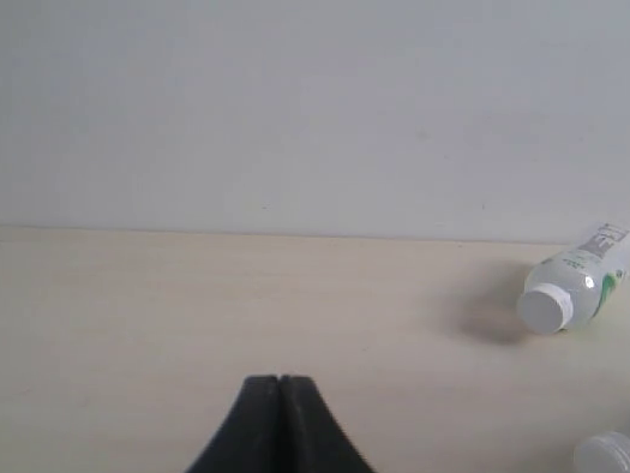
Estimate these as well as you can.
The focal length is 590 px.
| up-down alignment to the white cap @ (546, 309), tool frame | down: 13.7 cm |
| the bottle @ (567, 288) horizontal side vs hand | right |
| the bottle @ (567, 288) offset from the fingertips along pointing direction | 35.7 cm |
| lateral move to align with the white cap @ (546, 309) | right: 21.9 cm |
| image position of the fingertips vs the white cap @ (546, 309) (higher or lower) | lower |
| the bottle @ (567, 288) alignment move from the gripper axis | right: 23.9 cm; down: 12.4 cm |
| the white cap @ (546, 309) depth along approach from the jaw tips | 34.4 cm |
